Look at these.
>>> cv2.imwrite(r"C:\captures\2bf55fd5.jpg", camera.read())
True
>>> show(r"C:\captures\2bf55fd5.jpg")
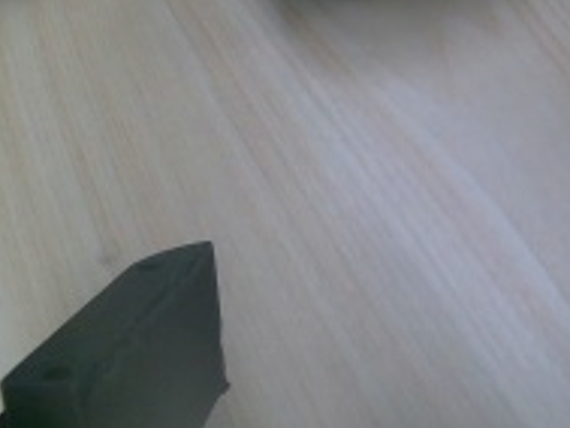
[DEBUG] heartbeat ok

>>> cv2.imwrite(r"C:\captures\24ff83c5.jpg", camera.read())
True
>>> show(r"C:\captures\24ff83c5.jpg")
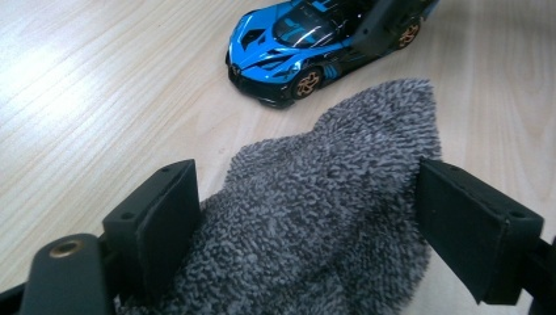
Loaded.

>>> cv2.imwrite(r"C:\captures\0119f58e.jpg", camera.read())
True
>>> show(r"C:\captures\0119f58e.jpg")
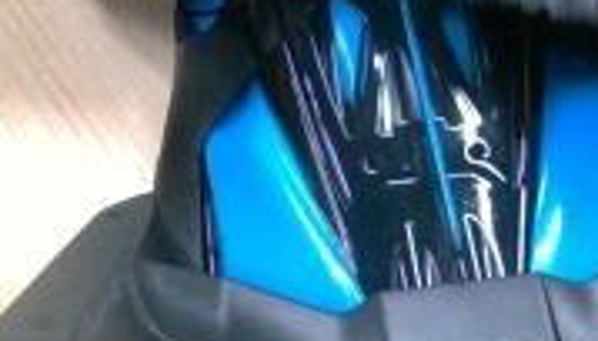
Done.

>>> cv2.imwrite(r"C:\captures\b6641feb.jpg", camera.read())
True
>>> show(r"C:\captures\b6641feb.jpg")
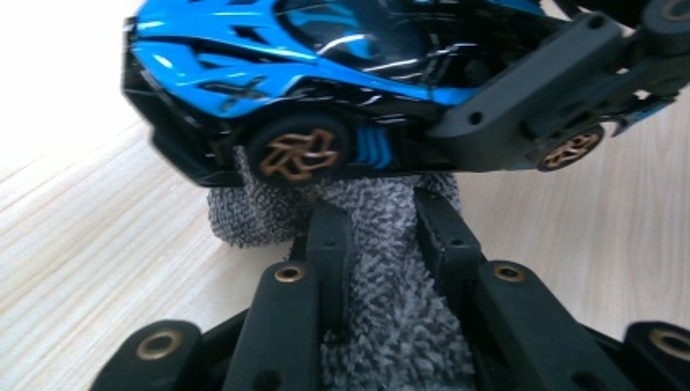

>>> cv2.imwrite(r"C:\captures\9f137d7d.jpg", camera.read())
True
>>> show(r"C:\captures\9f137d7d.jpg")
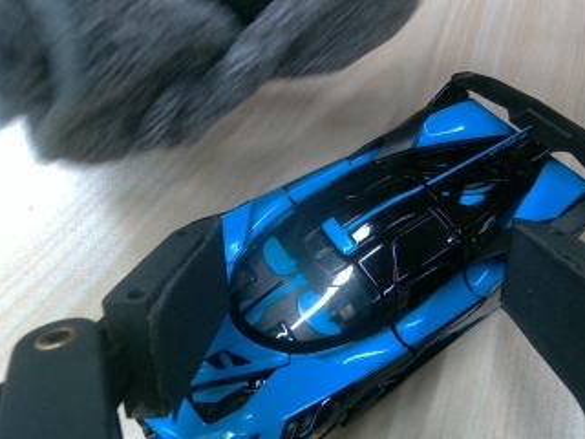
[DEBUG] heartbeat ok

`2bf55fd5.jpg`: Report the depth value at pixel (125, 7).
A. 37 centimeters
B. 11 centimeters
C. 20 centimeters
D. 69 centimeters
C
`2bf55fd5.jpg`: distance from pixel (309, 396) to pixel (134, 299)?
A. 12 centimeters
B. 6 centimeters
B
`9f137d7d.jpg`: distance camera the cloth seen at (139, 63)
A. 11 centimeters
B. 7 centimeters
A
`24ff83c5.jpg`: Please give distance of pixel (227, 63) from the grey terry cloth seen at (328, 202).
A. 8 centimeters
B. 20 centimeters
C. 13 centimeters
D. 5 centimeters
C
